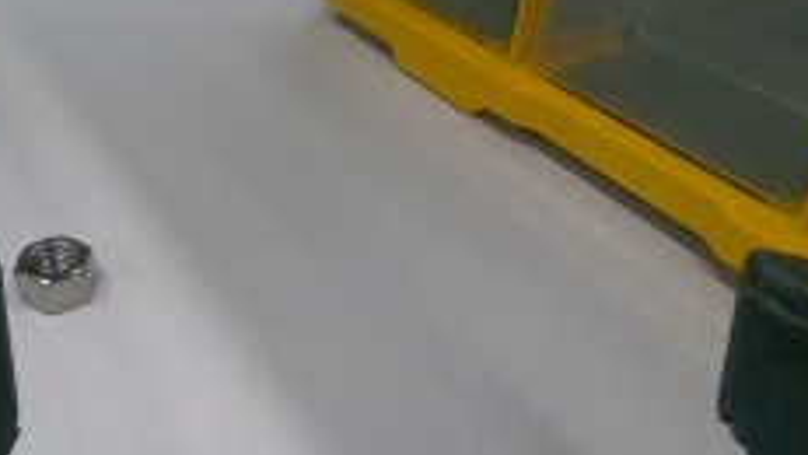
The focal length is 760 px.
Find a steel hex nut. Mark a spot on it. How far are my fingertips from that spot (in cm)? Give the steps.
Where the fingertips would meet: at (359, 275), depth: about 11.2 cm
Steel hex nut: at (57, 260), depth: about 22.6 cm
Forward = object depth - fingertip depth = 22.6 - 11.2 = 11.4 cm
Right of the fingertips: about -8.1 cm
Down from the fingertips: about 0.2 cm
Distance = sqrt(forward^2 + right^2 + down^2) = sqrt(11.4^2 + (-8.1)^2 + 0.2^2) = 14.0 cm
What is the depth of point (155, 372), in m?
0.21
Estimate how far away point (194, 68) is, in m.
0.35
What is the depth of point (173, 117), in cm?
31.6
